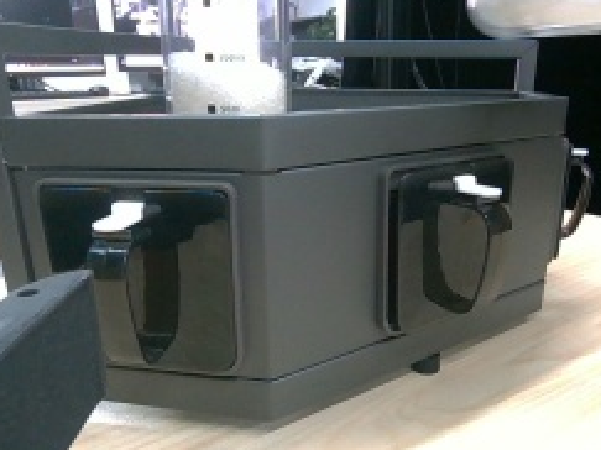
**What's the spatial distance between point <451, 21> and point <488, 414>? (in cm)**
139.8 centimetres.

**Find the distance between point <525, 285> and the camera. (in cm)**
33.0 centimetres.

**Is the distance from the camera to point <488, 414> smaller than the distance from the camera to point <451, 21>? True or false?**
True.

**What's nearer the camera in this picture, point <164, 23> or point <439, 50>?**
Point <164, 23>.

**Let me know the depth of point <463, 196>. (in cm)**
24.7 centimetres.

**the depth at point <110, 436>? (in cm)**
24.2 centimetres.

